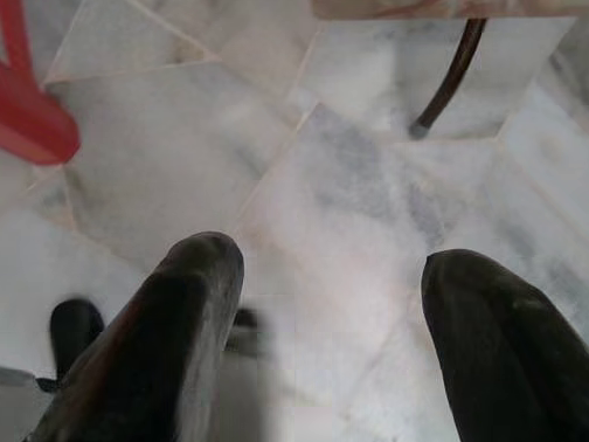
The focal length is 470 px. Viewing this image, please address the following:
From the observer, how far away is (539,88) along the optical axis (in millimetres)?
725

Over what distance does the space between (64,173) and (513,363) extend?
658mm

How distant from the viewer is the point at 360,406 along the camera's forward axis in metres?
0.650

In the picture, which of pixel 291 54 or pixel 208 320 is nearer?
pixel 208 320

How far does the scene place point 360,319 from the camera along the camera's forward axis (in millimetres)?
661

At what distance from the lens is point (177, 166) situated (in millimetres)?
645

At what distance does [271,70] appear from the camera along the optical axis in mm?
671

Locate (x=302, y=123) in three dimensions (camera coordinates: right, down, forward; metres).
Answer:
(0.009, -0.139, 0.672)

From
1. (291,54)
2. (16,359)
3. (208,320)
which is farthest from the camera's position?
(291,54)

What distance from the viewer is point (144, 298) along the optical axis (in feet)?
0.225

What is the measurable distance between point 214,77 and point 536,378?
2.148 feet

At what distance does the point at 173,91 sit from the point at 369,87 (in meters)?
0.280

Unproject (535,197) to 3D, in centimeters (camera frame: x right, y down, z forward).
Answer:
(36.6, -3.6, 71.4)

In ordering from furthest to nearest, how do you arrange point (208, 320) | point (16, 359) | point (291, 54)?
point (291, 54), point (16, 359), point (208, 320)

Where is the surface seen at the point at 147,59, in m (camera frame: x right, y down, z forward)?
(-0.203, -0.223, 0.649)

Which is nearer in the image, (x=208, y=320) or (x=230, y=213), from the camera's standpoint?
(x=208, y=320)

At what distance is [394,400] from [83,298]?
44.8 cm

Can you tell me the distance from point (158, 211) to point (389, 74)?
38.6 centimetres

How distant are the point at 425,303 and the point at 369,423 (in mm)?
616

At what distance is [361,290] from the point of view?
2.180 feet

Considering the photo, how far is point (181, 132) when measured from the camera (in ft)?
2.128

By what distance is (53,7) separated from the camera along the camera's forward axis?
0.636 m
